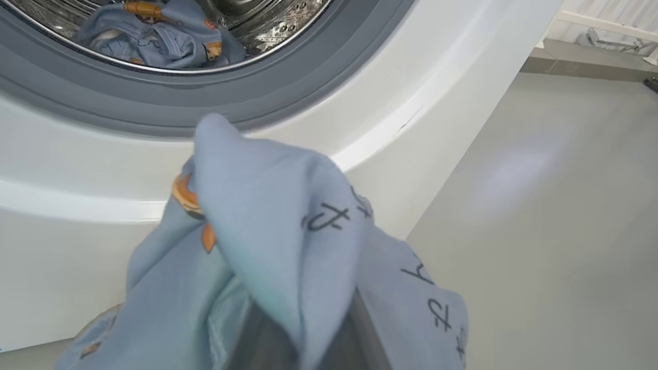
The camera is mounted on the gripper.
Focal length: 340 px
The surface at (x=376, y=170) vs the washing machine located at (x=14, y=160), which is nearer the lens? washing machine located at (x=14, y=160)
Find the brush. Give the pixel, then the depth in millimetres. not in frame
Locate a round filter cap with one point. not in this picture
In this photo, does the surface at (x=603, y=139) lie less than 2000 millimeters from the point the shot was taken from? Reply YES or NO. YES
What distance separates the surface at (x=79, y=155) from the camera? Answer in millimetres. 229
